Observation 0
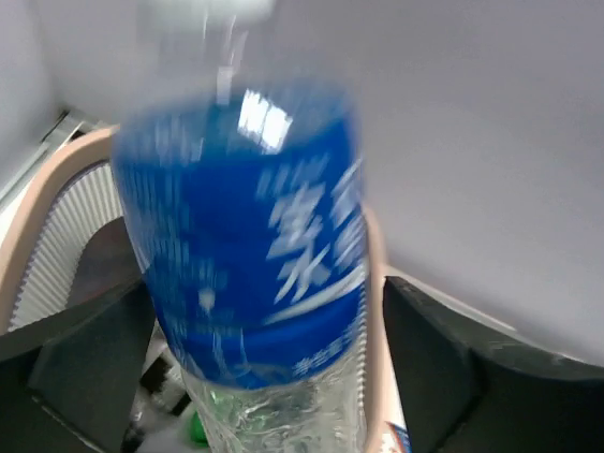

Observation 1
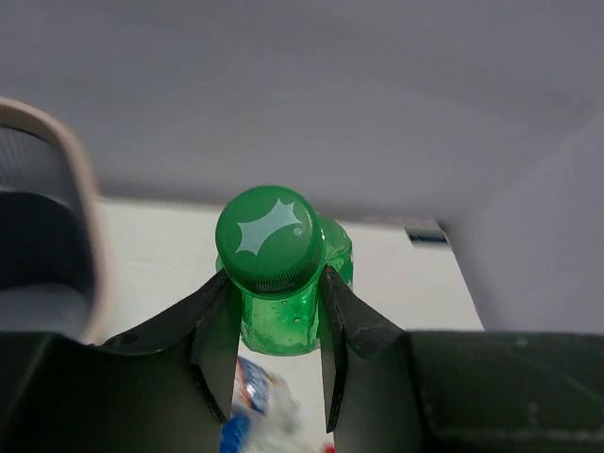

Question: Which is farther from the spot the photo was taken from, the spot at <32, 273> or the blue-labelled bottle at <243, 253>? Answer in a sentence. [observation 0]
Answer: The spot at <32, 273> is the more distant one.

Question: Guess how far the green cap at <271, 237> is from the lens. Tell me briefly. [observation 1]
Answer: About 11 centimeters from the camera.

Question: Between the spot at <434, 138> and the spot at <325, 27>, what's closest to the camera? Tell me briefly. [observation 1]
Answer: The spot at <325, 27>, it seems.

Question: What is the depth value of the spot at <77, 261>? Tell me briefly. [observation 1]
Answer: Depth: 44 centimeters.

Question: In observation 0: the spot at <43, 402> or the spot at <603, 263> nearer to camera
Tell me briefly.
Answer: Closer: the spot at <43, 402>

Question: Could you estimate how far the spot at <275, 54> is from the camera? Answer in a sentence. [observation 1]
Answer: It's 46 centimeters away.

